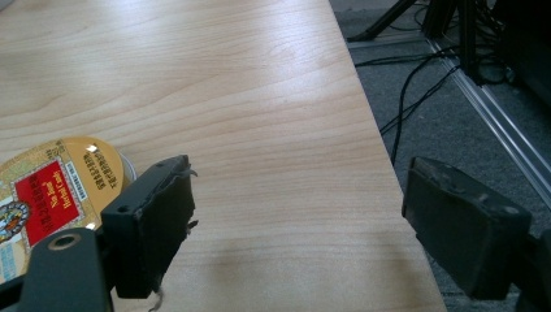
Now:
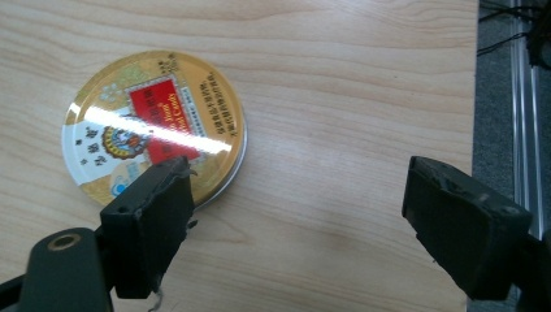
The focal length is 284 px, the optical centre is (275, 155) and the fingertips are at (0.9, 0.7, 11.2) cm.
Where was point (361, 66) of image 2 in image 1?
[252, 104]
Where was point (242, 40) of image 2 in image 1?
[143, 121]
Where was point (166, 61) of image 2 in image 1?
[54, 148]
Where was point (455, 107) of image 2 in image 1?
[350, 104]
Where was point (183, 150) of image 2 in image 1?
[62, 215]
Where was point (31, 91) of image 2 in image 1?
out of view
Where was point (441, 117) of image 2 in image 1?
[339, 116]
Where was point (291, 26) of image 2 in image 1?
[185, 97]
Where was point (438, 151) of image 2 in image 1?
[347, 144]
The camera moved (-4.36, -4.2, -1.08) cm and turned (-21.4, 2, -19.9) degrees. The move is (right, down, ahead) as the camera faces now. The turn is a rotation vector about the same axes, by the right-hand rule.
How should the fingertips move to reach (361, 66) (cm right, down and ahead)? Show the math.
Same point in image 1: (252, 104)
Lens distortion: small
Corrected for the turn = (252, 104) rotated by (21.4, -2, 19.9) degrees = (280, -25)
Parallax in y = -25 − 66 = -91 px
Pixels from centre = -25 − 155 = -180 px
Depth = (focal length × move down − pixels from centre × move ahead) ÷ parallax = (284 × (-4.2) − (-180) × (-1.08)) ÷ (-91) = (-1192.8 − 194.4) ÷ (-91) = -1387.2 ÷ (-91) = 15.2 cm
Right of the camera = (x − centre x) × depth ÷ focal length = (361 − 275) × 15.2 ÷ 284 = 4.6 cm
Down from the camera = (y − centre y) × depth ÷ focal length = (66 − 155) × 15.2 ÷ 284 = -4.8 cm
From the fingertips = (right, down, depth) − fingertips = (4.6, -4.8, 15.2) − (0.9, 0.7, 11.2) = (3.7, -5.5, 4.0) cm
Between the fingers? no
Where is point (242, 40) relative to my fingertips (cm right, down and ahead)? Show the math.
Same point in image 1: (143, 121)
Lens distortion: small
Corrected for the turn = (143, 121) rotated by (21.4, -2, 19.9) degrees = (152, -53)
Parallax in y = -53 − 40 = -93 px
Pixels from centre = -53 − 155 = -208 px
Depth = (focal length × move down − pixels from centre × move ahead) ÷ parallax = (284 × (-4.2) − (-208) × (-1.08)) ÷ (-93) = (-1192.8 − 224.64) ÷ (-93) = -1417.44 ÷ (-93) = 15.2 cm
Right of the camera = (x − centre x) × depth ÷ focal length = (242 − 275) × 15.2 ÷ 284 = -1.8 cm
Down from the camera = (y − centre y) × depth ÷ focal length = (40 − 155) × 15.2 ÷ 284 = -6.2 cm
From the fingertips = (right, down, depth) − fingertips = (-1.8, -6.2, 15.2) − (0.9, 0.7, 11.2) = (-2.7, -6.9, 4.0) cm
Between the fingers? no
